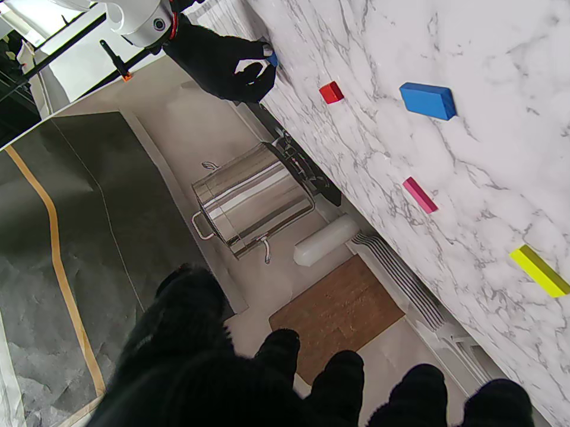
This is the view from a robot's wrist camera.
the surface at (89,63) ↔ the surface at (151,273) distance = 238 cm
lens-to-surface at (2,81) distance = 428 cm
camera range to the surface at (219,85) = 46 cm
